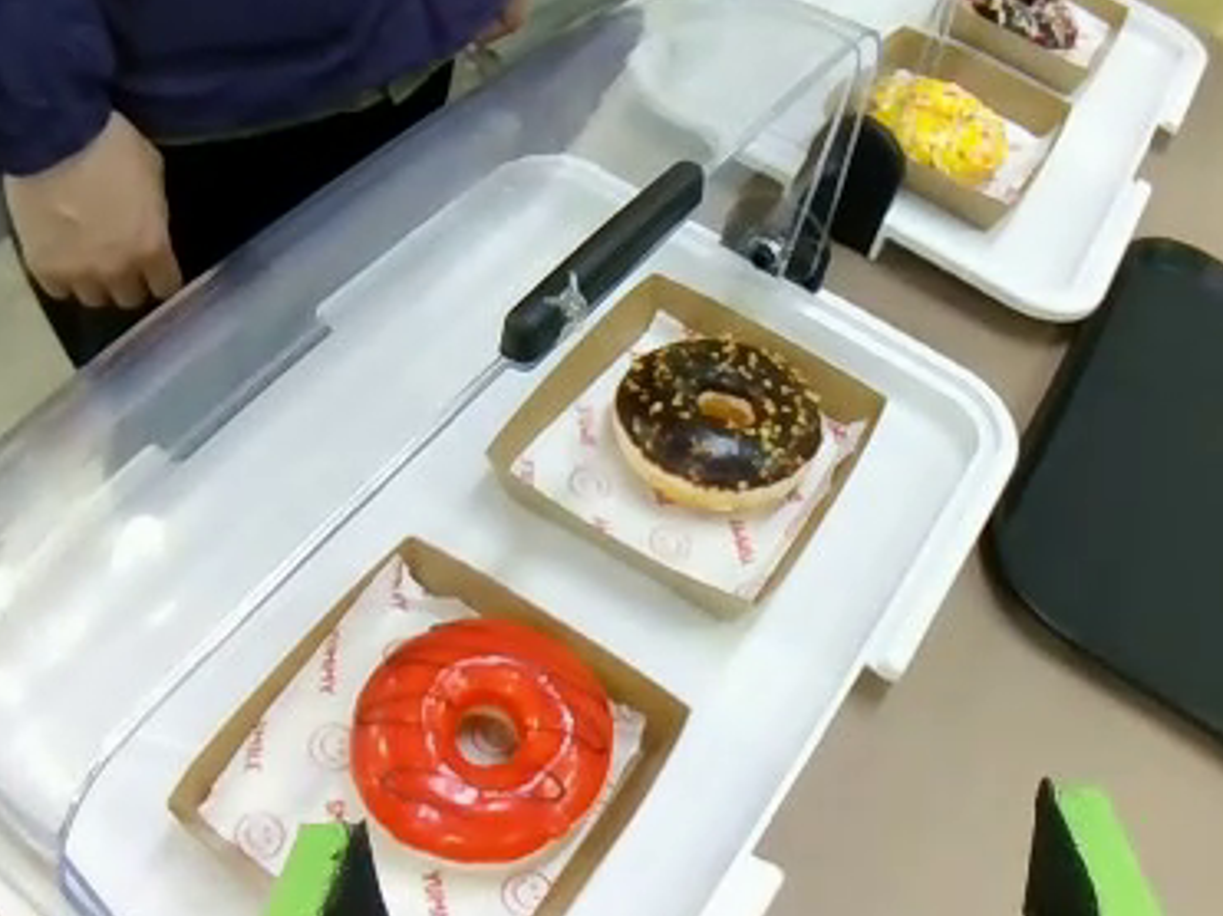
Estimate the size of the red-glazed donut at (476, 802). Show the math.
Actual size ≈ 9.1 cm
Opposite edges: (354, 741), (611, 741)
Size in pixels = 611 - 354 = 257 px
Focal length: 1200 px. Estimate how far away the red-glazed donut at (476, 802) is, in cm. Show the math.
Depth = focal length × actual size / size in pixels = 1200 × 9.1 / 257 = 42.5 cm
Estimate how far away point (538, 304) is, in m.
0.302
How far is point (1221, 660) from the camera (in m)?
0.526
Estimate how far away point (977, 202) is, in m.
0.672
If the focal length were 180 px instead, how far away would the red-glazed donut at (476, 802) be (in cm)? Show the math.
Depth = focal length × actual size / size in pixels = 180 × 9.1 / 257 = 6.4 cm
